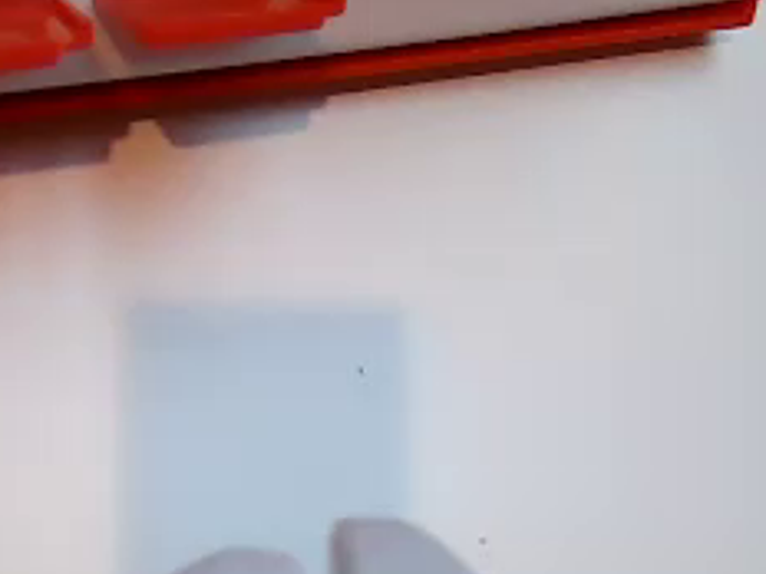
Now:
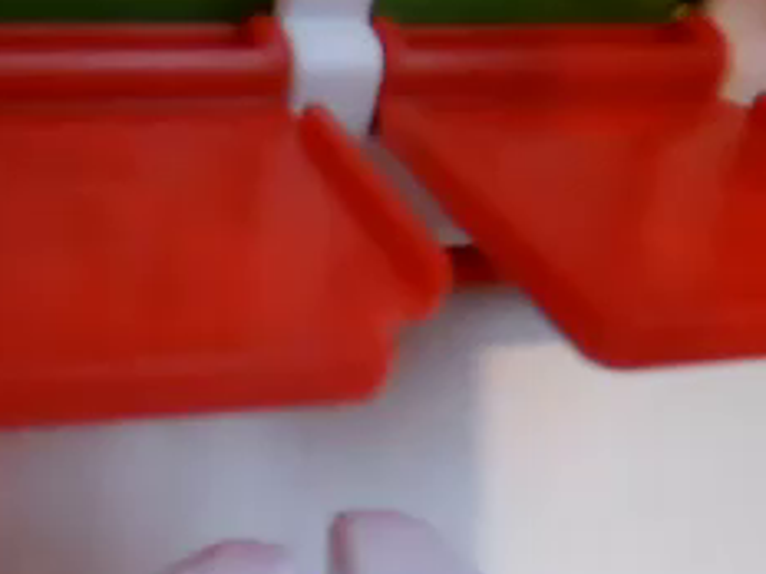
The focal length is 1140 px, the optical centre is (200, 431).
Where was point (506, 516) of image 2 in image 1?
[230, 233]
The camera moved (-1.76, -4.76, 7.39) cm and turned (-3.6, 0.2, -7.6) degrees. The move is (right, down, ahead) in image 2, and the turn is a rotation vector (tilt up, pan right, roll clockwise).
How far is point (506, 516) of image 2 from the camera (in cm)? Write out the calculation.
Same point in image 1: (230, 233)
Lens distortion: small
Corrected for the turn = (230, 233) rotated by (3.6, -0.2, 7.6) degrees = (257, 164)
Disparity in y = 164 - 516 = -352 px
Pixels from centre = 164 - 431 = -267 px
Depth = (focal length * move down - pixels from centre * move ahead) / disparity = (1140 * (-4.76) - (-267) * 7.39) / (-352) = (-5426.4 - (-1973.13)) / (-352) = -3453.27 / (-352) = 9.8 cm
